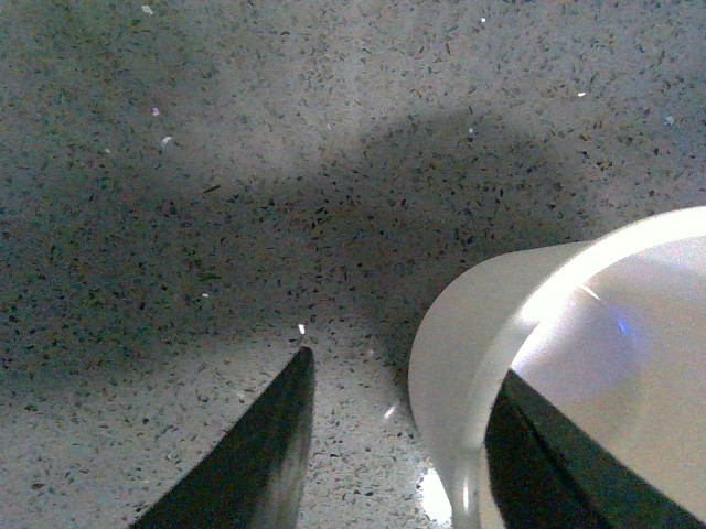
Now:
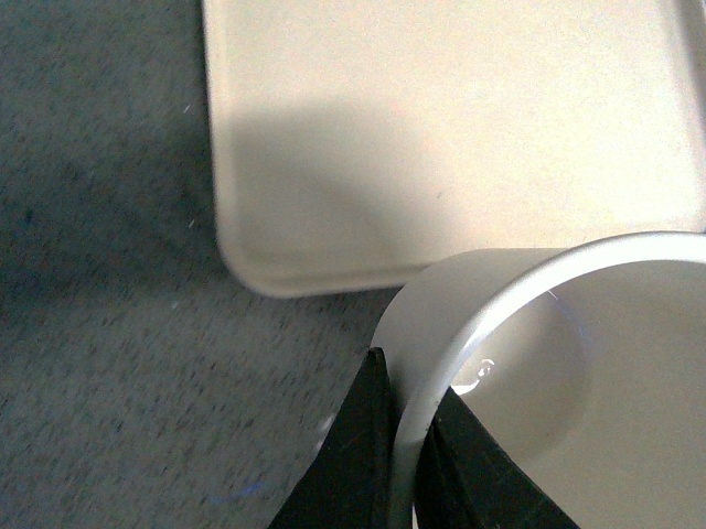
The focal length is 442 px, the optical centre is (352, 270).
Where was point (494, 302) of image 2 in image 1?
moved
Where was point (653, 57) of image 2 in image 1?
out of view
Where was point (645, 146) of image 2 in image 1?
out of view
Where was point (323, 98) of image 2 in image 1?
out of view
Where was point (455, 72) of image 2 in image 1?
out of view
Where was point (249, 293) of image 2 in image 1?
out of view
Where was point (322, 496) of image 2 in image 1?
on the gripper
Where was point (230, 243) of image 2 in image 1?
out of view
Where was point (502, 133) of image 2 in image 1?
out of view
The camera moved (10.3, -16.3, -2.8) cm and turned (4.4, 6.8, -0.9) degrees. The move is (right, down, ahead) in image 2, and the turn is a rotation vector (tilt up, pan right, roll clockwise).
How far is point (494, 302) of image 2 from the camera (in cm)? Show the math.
Same point in image 1: it moved, so can't triangulate
Depth ≈ 6.9 cm
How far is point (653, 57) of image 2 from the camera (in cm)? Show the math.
Same point in image 1: out of view, so can't triangulate
Depth ≈ 26.3 cm
